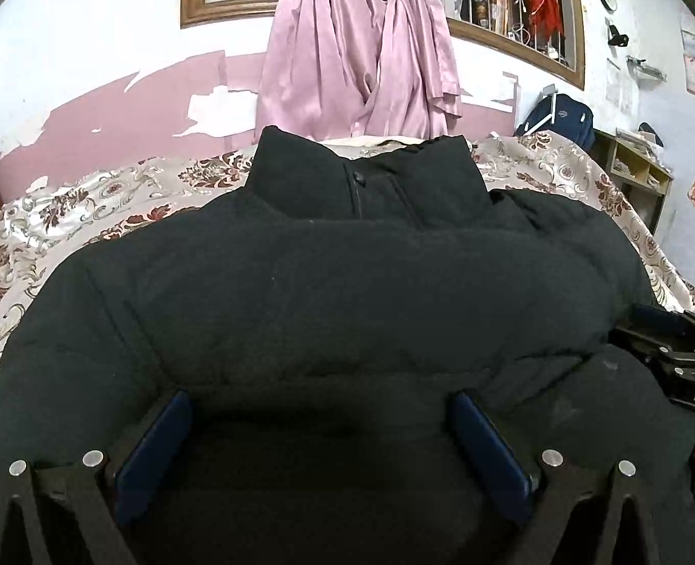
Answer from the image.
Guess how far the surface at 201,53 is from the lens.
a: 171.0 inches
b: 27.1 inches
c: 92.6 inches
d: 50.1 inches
b
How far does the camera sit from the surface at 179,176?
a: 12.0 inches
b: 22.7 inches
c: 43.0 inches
b
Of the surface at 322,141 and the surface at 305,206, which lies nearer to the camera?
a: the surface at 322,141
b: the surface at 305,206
b
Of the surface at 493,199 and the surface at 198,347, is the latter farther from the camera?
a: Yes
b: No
b
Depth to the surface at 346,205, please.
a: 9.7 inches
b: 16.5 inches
a
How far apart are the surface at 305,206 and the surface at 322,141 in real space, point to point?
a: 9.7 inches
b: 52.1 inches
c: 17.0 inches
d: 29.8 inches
d
